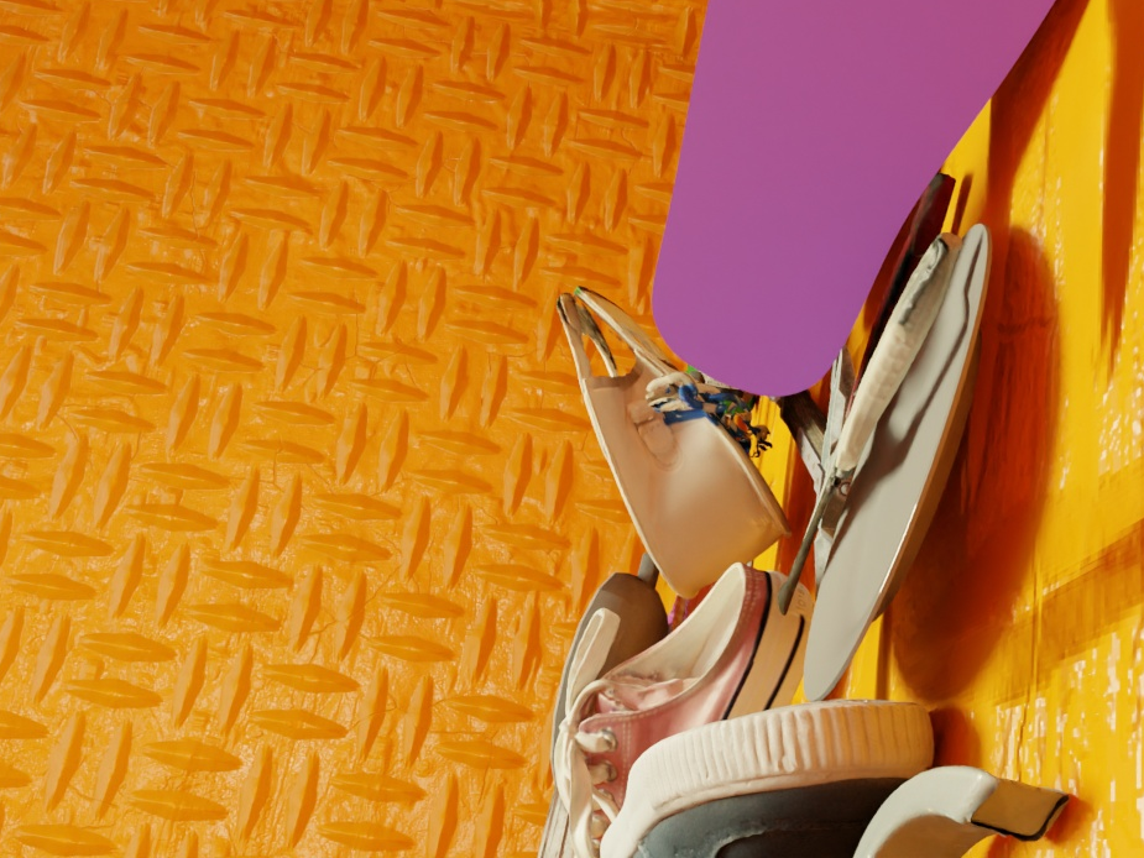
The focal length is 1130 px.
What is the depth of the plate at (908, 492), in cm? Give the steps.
Edges: (983, 226), (806, 698)
Physical size: about 18.1 cm
Apparent size = sqrt((983 - 806)^2 + (698 - 226)^2) = 504 px
Distance from the camera = focal length * physical size / apparent size = 1130 * 18.1 / 504 = 40.6 cm
